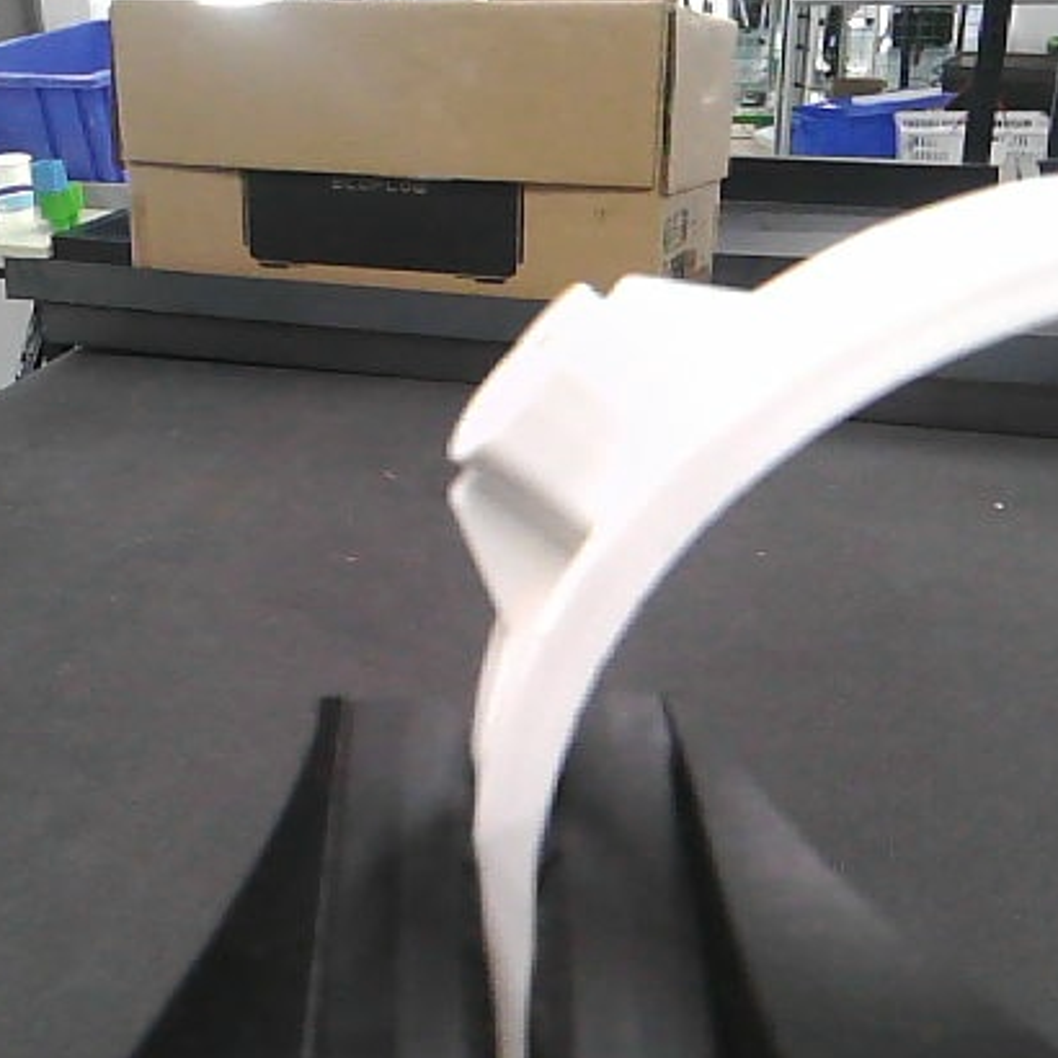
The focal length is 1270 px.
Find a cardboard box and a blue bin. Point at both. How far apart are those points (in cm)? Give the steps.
Cardboard box: at (437, 148), depth ≈ 97.2 cm
Blue bin: at (34, 96), depth ≈ 166.6 cm
Offset in the image plane ≈ 60.1 cm
Depth offset = 166.6 − 97.2 = 69.4 cm
Distance = √(offset in the image plane² + depth offset²) = √(60.1² + 69.4²) = 91.8 cm
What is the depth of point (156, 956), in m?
0.501
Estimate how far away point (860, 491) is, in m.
0.830
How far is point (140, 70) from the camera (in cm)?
103.2
